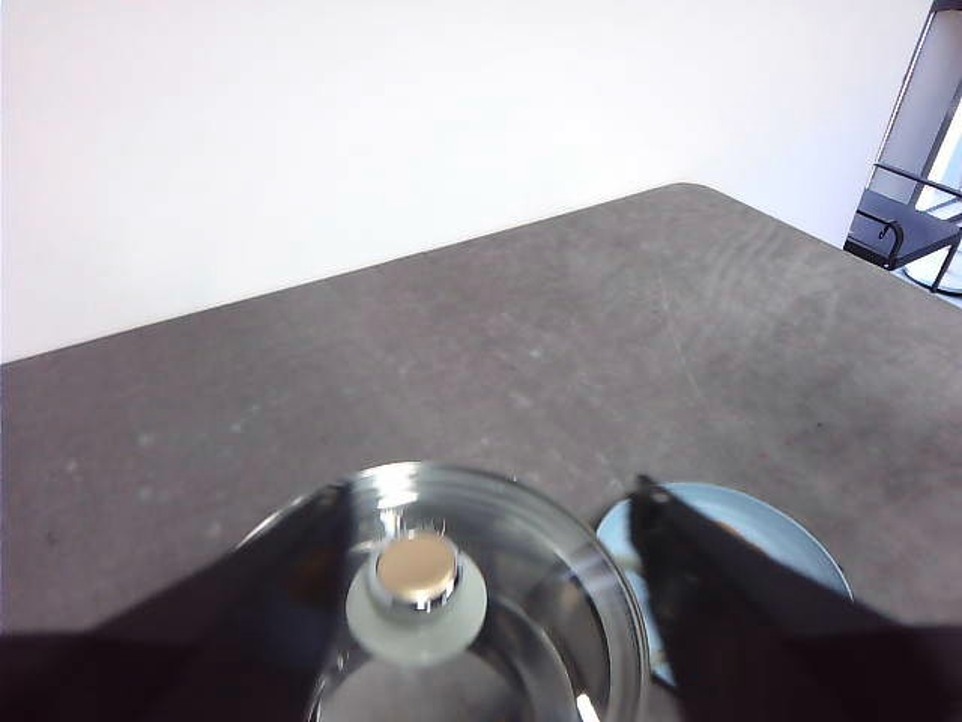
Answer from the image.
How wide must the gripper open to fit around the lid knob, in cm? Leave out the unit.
3.8
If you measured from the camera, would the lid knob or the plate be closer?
lid knob
